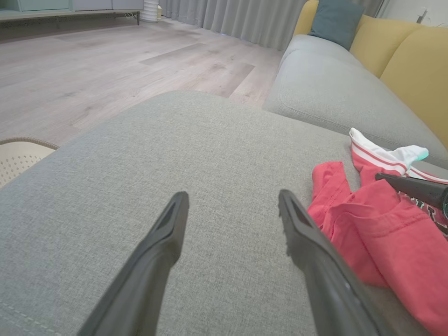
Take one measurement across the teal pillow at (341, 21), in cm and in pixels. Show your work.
Real size ~ 43.2 cm
Opposite edges: (316, 13), (356, 27)
Apparent size = sqrt((356 - 316)**2 + (27 - 13)**2) = 42 px
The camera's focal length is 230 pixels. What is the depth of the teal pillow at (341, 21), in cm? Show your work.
Distance = focal length * real size / apparent size = 230 * 43.2 / 42 = 236.6 cm
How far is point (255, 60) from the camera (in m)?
2.46
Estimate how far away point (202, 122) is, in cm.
37.3
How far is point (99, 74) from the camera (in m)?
1.33
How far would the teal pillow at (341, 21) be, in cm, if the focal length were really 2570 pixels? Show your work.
Distance = focal length * real size / apparent size = 2570 * 43.2 / 42 = 2643.4 cm
